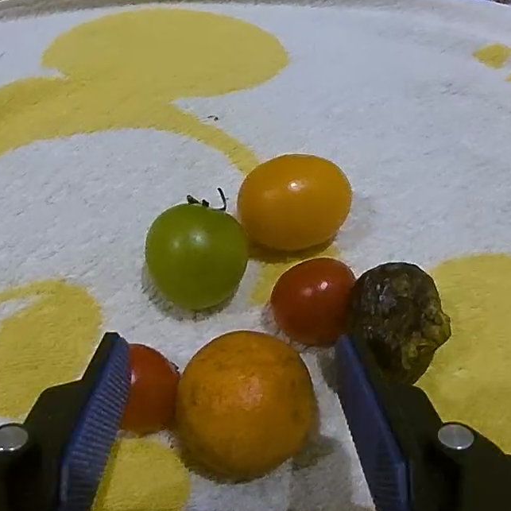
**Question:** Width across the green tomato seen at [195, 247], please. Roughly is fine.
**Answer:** About 3 centimeters

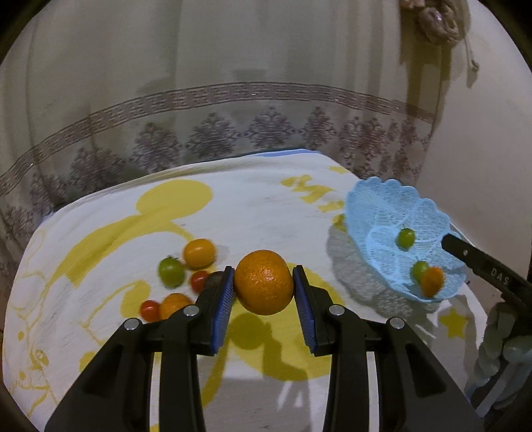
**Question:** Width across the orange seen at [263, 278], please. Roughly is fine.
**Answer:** About 3 centimeters

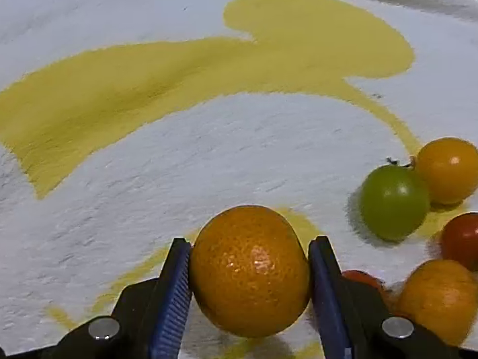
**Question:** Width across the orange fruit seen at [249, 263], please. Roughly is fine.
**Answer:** About 3 centimeters

